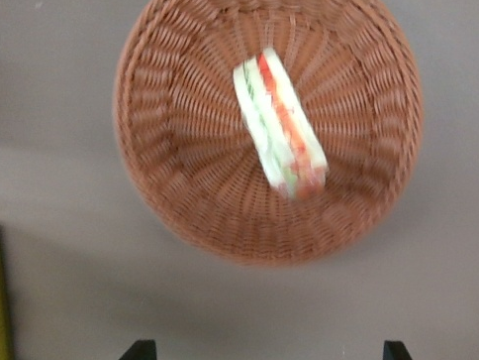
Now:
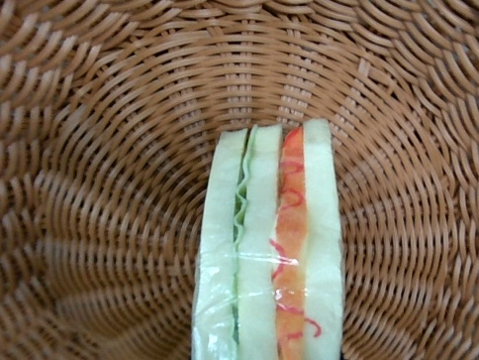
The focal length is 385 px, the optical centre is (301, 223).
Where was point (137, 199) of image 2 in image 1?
[212, 118]
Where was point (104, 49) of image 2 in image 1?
[180, 55]
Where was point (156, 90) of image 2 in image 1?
[206, 65]
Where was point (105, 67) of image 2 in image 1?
[183, 63]
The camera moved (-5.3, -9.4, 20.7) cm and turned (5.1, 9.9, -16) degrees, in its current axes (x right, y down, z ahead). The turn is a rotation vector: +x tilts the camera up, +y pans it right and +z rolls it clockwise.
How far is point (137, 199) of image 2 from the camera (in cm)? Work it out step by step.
Match in image 1: (212, 118)
Lens distortion: small
Corrected for the turn = (212, 118) rotated by (-5.1, -9.9, 16) degrees = (172, 119)
Parallax in y = 119 − 199 = -80 px
Pixels from centre = 119 − 223 = -104 px
Depth = (focal length × move down − pixels from centre × move ahead) ÷ parallax = (385 × (-9.4) − (-104) × 20.7) ÷ (-80) = (-3619 − (-2152.8)) ÷ (-80) = -1466.2 ÷ (-80) = 18.3 cm
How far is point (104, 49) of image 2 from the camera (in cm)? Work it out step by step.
Match in image 1: (180, 55)
Lens distortion: small
Corrected for the turn = (180, 55) rotated by (-5.1, -9.9, 16) degrees = (158, 49)
Parallax in x = 158 − 104 = 54 px
Pixels from centre = 158 − 301 = -143 px
Depth = (focal length × move right − pixels from centre × move ahead) ÷ parallax = (385 × (-5.3) − (-143) × 20.7) ÷ 54 = (-2040.5 − (-2960.1)) ÷ 54 = 919.6 ÷ 54 = 17.0 cm
